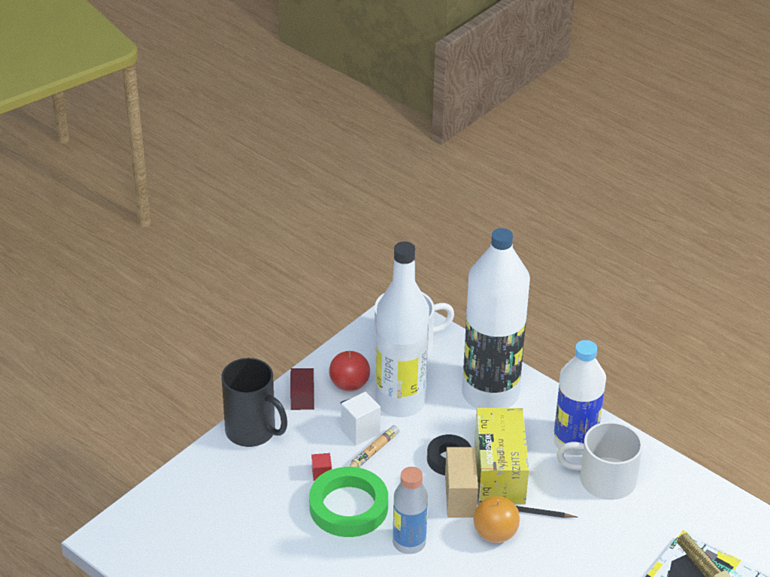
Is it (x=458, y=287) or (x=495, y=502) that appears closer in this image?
(x=495, y=502)

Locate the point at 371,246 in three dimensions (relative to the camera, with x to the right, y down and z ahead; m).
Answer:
(-0.029, -0.092, 3.888)

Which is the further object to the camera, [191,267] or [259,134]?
[259,134]

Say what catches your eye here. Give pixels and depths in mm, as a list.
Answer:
- pencil (544, 512): 2500 mm
- bottle (410, 512): 2391 mm

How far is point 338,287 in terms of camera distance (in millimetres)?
3785

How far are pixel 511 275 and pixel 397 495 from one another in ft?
1.178

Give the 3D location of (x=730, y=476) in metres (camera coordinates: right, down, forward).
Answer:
(0.665, 0.362, 3.386)

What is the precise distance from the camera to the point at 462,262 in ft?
12.636

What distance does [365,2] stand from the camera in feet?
13.766

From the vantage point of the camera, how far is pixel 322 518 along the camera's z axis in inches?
97.00

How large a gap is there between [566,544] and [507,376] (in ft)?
0.927

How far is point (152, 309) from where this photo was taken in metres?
3.725

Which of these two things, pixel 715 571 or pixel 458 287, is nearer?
pixel 715 571

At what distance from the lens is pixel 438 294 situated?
12.377 feet

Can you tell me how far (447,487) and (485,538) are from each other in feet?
0.335

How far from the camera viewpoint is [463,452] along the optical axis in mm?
2508

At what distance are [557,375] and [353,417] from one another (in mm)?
1097

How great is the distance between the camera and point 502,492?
250.2 centimetres
